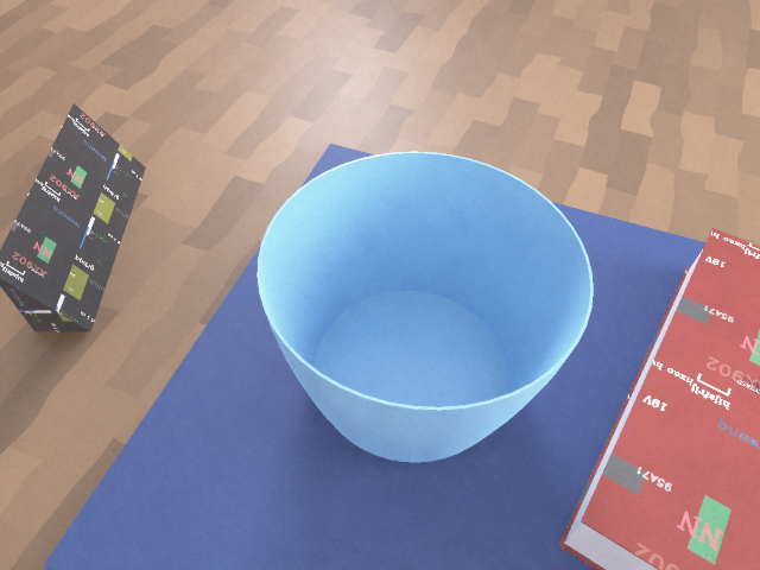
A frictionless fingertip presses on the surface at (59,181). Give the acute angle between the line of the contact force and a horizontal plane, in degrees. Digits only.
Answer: 30
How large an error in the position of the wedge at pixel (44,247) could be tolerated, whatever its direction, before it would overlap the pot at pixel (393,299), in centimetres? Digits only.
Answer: 11.8
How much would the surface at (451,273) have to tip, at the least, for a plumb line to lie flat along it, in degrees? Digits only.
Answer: 14
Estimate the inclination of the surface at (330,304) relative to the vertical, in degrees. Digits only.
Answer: 15
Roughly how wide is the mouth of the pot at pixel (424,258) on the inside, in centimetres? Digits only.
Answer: 13.0
